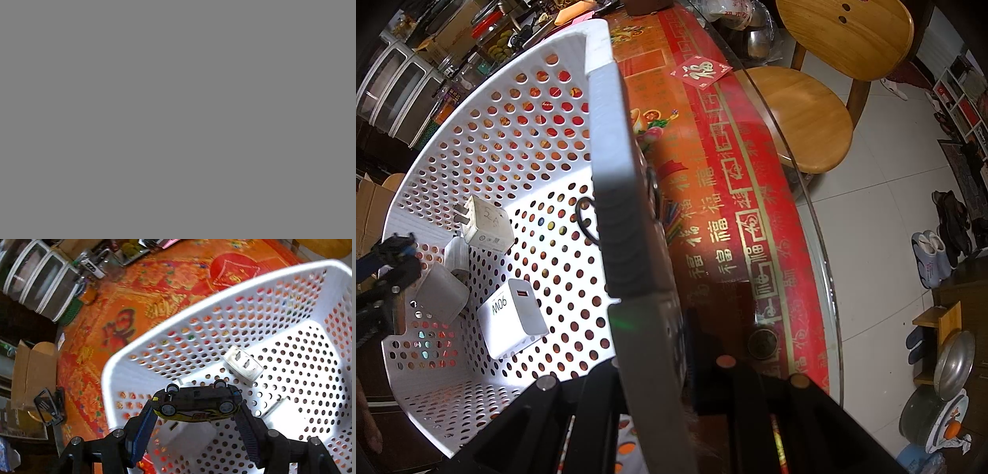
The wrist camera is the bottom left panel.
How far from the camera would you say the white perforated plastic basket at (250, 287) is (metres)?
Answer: 0.118 m.
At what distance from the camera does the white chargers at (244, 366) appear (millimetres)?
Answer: 166 mm.
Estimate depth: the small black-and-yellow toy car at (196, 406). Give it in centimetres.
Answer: 10.0 cm.
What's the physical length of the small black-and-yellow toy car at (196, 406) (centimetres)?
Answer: 6.3 cm.
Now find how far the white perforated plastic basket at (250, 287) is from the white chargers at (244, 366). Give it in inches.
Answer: 3.3 in.
